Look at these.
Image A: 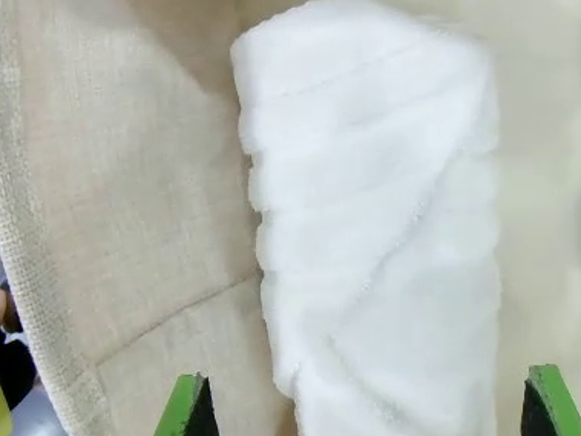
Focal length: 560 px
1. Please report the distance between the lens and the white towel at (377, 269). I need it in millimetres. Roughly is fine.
166
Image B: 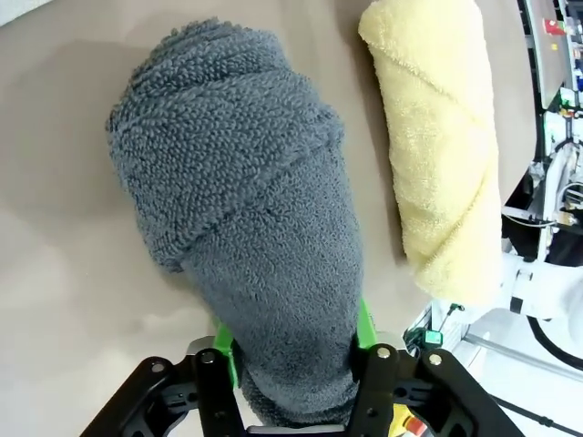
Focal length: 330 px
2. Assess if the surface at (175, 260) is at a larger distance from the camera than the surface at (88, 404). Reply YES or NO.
NO
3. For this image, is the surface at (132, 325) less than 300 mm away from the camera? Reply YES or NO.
YES
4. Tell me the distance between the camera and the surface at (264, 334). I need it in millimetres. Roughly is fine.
110
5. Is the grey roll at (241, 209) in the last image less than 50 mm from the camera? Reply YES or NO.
NO
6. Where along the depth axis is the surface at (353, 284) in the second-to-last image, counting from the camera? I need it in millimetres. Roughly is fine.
169
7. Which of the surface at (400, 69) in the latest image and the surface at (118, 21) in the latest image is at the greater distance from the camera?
surface at (400, 69) in the latest image
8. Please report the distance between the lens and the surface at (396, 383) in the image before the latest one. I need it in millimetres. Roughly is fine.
174
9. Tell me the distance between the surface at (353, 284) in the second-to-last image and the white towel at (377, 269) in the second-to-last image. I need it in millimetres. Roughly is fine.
9
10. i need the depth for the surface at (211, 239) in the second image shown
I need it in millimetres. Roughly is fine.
94
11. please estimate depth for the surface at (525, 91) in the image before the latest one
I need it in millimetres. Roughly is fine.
192
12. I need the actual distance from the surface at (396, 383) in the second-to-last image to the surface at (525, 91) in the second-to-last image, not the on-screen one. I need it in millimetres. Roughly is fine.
117
